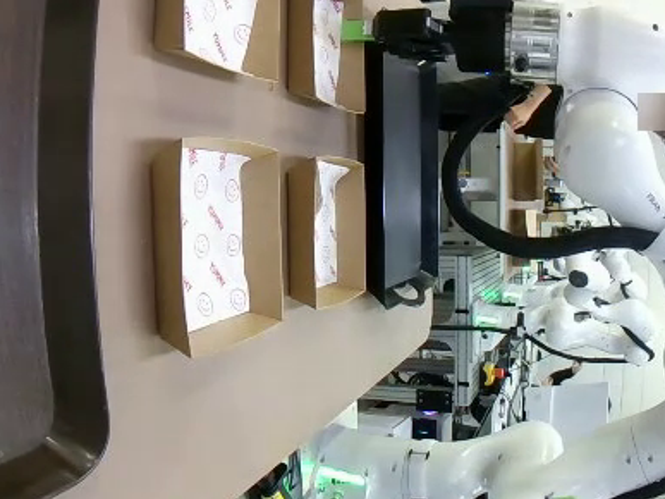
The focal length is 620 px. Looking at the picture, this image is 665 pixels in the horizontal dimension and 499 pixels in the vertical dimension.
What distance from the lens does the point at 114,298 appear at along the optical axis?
374 millimetres

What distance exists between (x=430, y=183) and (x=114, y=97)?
71.9cm

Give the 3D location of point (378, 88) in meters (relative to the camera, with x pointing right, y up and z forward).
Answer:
(0.055, 0.201, 0.759)

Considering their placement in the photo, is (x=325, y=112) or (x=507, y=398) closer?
(x=325, y=112)

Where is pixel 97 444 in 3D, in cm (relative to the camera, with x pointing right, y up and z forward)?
(-13.3, -10.5, 31.9)

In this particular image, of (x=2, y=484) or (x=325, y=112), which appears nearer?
(x=2, y=484)

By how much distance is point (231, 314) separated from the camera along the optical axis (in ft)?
1.64

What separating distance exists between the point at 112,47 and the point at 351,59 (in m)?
0.41

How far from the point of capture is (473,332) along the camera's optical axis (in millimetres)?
2513

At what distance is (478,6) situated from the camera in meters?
0.58

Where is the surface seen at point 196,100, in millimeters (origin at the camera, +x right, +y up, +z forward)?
(-104, 113, 459)

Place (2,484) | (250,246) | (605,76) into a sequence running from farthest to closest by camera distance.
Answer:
(605,76) > (250,246) > (2,484)

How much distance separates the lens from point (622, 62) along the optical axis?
54.9 centimetres

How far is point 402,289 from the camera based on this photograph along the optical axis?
92.8 cm

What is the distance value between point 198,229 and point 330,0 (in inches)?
14.15

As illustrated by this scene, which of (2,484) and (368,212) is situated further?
(368,212)

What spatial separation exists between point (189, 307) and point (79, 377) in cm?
13.6

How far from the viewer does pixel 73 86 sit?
0.31m

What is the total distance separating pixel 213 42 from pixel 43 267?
0.24 metres

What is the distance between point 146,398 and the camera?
398 mm

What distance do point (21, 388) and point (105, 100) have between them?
17.9 cm

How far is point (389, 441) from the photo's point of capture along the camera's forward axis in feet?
3.29

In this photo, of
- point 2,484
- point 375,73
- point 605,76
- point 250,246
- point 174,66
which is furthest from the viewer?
point 375,73
